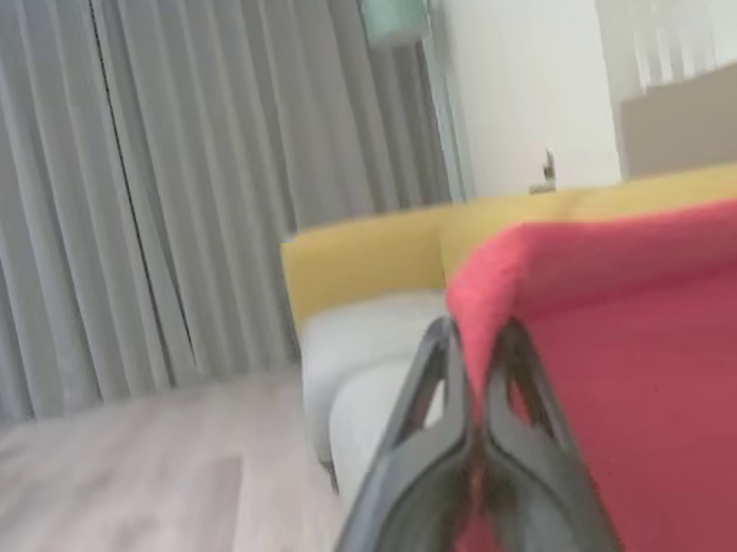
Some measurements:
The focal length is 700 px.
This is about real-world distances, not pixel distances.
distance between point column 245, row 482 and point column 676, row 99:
1.6m
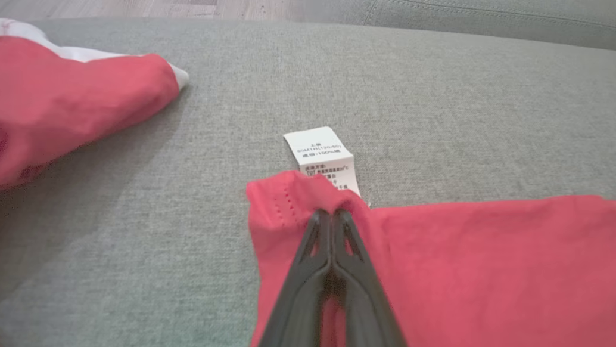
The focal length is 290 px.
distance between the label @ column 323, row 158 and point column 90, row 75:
0.1m
